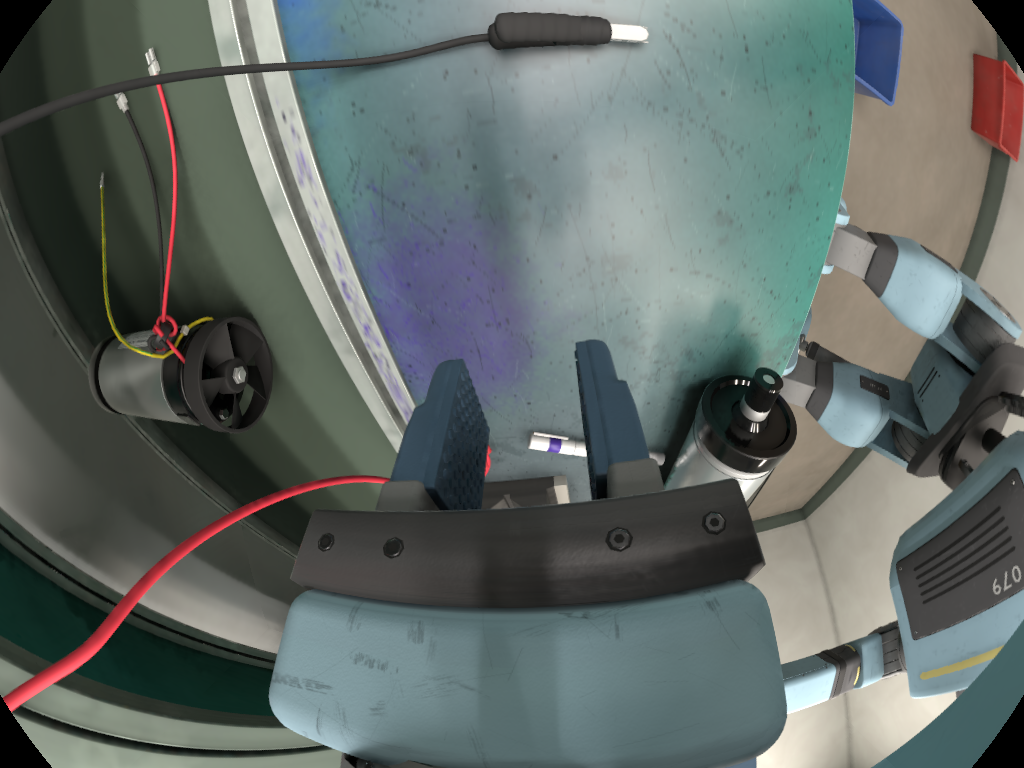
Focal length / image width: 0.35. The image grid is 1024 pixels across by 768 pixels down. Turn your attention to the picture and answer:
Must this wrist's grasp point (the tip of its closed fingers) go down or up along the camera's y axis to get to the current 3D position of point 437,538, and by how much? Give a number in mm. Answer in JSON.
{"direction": "down", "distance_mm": 27}

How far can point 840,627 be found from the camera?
1.527 metres

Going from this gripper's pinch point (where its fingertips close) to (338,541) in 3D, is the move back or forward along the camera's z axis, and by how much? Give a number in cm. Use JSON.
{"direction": "back", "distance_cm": 6.4}

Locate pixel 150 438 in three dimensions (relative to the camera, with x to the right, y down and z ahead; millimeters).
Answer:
(-521, 79, 329)

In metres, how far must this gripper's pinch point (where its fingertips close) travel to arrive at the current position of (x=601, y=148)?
0.124

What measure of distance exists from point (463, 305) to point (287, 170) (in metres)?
0.136

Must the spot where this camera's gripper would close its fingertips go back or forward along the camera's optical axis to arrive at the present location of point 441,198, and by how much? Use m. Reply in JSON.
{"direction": "forward", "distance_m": 0.037}

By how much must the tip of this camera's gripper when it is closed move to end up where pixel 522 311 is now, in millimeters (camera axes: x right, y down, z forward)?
(1, -47, 87)

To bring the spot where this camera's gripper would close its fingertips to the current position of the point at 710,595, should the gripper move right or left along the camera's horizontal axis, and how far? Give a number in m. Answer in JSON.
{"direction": "right", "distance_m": 0.026}

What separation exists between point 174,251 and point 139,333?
89mm

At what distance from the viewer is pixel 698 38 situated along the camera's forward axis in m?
0.097

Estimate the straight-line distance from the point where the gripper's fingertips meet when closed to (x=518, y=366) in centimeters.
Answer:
12.0

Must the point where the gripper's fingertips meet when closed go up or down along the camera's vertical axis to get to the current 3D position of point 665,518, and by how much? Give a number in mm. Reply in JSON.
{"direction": "down", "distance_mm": 22}

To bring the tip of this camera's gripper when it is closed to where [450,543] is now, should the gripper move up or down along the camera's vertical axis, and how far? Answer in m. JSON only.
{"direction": "down", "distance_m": 0.028}

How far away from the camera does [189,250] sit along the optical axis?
0.175 meters

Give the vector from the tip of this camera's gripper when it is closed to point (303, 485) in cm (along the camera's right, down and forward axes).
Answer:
(-10.7, 4.7, 2.0)

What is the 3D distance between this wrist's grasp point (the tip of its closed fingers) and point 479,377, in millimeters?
131

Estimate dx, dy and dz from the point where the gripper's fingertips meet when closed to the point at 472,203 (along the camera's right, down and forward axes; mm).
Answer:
(-26, -96, 39)

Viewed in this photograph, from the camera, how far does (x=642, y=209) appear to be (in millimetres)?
168

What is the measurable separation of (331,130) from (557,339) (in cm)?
18.5
